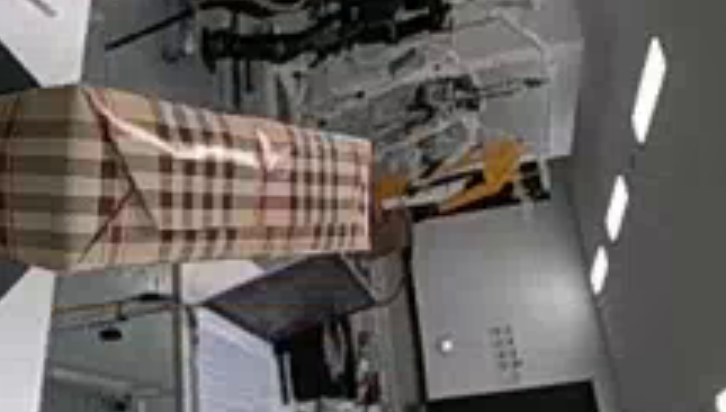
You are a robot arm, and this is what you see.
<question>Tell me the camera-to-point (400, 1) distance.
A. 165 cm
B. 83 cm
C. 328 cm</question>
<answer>C.</answer>
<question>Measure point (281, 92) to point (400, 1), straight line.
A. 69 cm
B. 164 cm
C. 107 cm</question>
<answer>B.</answer>
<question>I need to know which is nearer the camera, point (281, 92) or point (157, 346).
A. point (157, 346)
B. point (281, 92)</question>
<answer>A.</answer>
